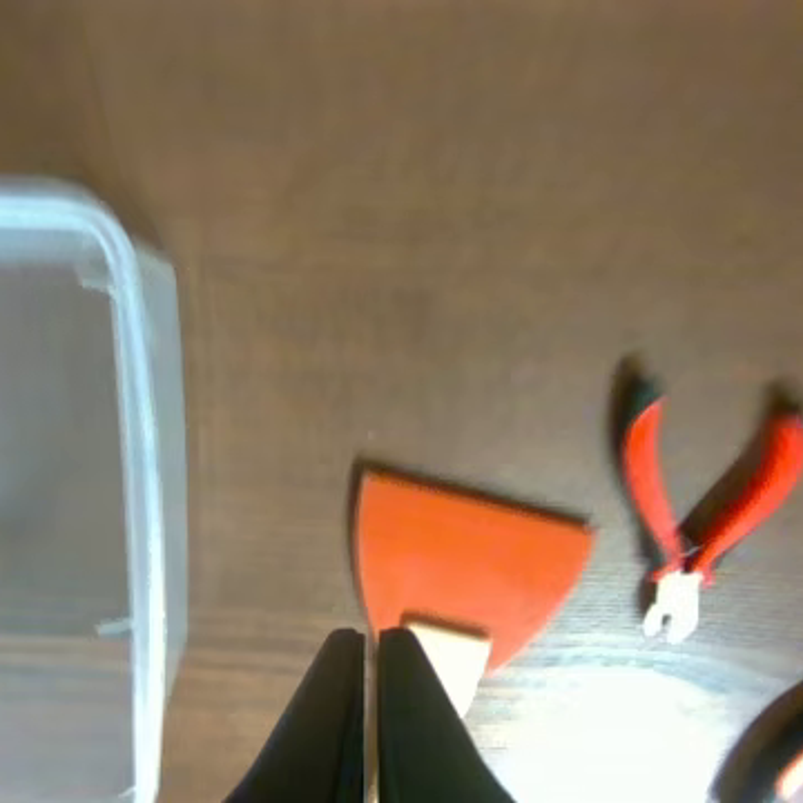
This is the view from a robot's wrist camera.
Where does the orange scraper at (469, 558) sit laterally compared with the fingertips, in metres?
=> Estimate: 0.043 metres to the right.
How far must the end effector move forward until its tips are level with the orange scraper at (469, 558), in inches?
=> Approx. 6.6 inches.
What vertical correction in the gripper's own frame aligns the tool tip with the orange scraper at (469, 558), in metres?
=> It's 0.109 metres down.
